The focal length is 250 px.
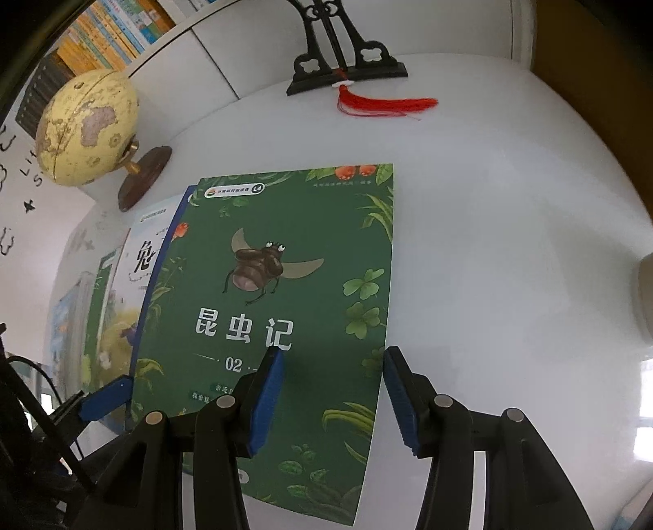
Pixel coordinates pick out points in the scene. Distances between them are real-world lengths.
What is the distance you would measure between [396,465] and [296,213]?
16.0cm

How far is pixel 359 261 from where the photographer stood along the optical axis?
136 mm

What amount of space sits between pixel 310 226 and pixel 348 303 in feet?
0.180

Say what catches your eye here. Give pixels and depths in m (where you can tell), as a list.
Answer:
- yellow globe (85, 126)
- red tassel (383, 104): 0.191 m
- green insect book (285, 285): 0.140 m

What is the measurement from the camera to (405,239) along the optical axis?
144 millimetres

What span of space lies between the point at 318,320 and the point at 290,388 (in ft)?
0.127

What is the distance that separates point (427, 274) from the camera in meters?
0.133

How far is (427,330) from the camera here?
0.123 metres

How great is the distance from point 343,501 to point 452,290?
0.126 metres

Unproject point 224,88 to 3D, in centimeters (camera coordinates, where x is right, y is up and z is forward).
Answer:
(-17.3, 32.7, 28.5)

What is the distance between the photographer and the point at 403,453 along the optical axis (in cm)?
10.4

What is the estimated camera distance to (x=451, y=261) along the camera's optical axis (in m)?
0.131

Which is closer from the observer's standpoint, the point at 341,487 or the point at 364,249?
the point at 341,487

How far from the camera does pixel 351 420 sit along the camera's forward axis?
10.9 centimetres

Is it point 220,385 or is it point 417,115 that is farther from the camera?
point 417,115

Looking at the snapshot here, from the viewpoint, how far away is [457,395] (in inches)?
4.20

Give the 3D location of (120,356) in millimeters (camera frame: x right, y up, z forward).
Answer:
(-184, -59, 158)
